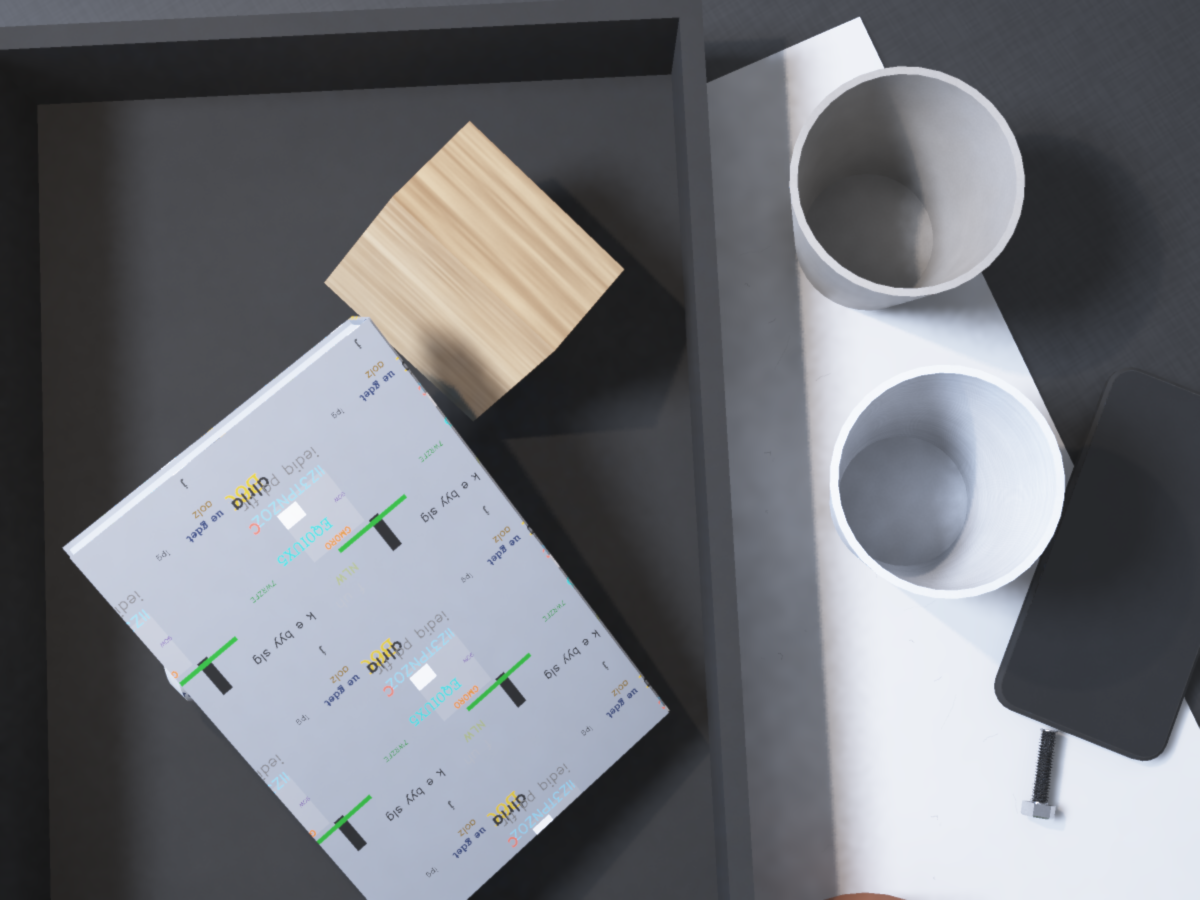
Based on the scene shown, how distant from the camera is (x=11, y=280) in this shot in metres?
0.73

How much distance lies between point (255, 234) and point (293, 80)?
0.226 feet

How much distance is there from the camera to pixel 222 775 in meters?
0.74

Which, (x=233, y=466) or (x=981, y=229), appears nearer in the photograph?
(x=233, y=466)

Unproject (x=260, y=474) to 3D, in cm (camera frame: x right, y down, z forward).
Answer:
(-12.4, 0.9, 64.0)

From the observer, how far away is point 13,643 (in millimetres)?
708

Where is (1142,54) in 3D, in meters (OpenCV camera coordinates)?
(0.243, -0.177, 0.786)

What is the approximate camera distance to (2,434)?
70.8cm

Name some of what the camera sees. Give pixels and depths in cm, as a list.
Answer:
- bolt (1042, 780): 74.2 cm
- phone (1117, 578): 75.1 cm

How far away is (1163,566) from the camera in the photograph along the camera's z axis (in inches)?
29.59

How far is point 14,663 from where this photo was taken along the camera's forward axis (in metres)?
0.71

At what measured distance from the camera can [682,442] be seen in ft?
2.50

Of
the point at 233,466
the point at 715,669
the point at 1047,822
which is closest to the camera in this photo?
the point at 233,466

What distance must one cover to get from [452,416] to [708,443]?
0.13 m

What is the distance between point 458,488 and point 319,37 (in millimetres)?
196

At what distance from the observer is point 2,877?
26.83 inches

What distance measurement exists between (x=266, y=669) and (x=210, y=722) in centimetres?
11.6

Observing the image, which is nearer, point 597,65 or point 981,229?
point 981,229
